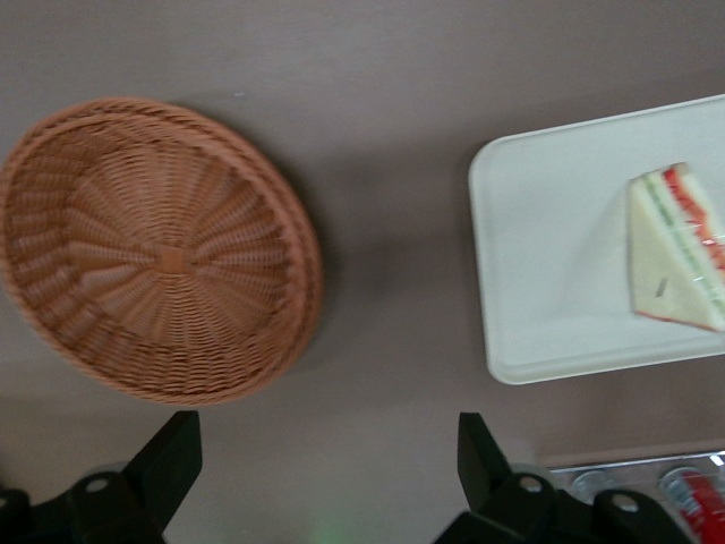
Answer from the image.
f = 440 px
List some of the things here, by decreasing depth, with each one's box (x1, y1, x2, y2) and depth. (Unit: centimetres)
- red can: [659, 467, 725, 544], 51.4 cm
- brown wicker basket: [0, 99, 322, 405], 42.2 cm
- white tray: [469, 95, 725, 384], 40.8 cm
- sandwich: [629, 163, 725, 332], 36.1 cm

